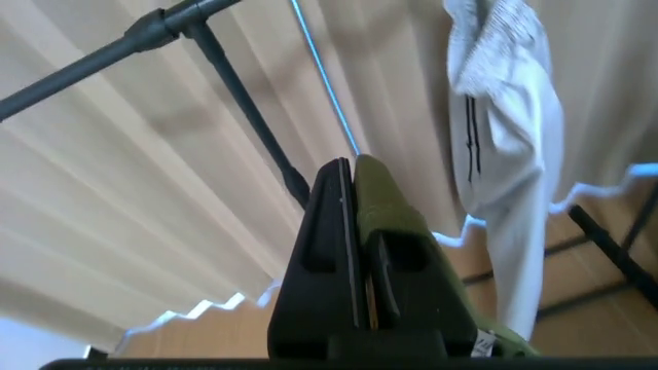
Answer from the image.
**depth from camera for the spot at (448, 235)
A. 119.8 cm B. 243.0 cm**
A

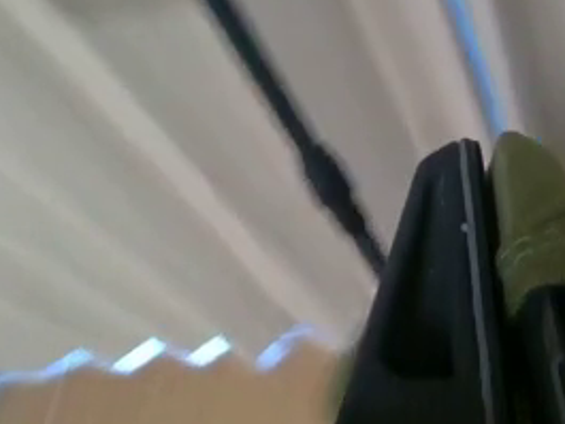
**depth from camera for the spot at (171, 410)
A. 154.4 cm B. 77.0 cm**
A

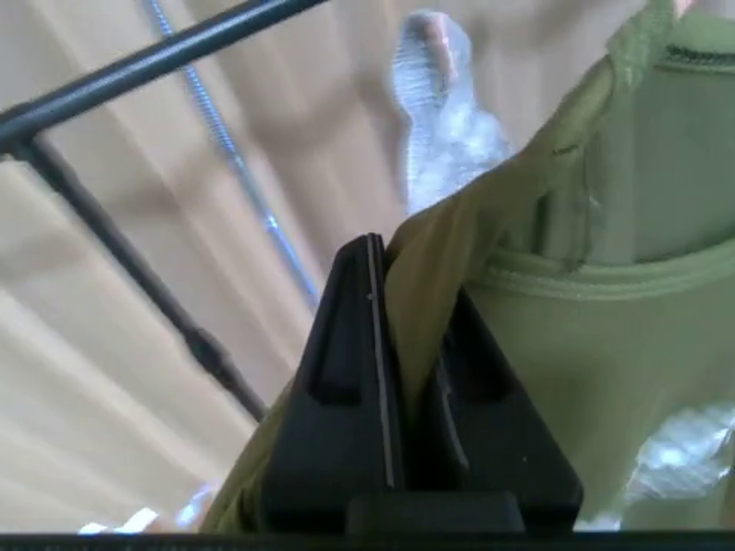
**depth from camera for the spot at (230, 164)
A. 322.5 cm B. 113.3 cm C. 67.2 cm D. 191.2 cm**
C

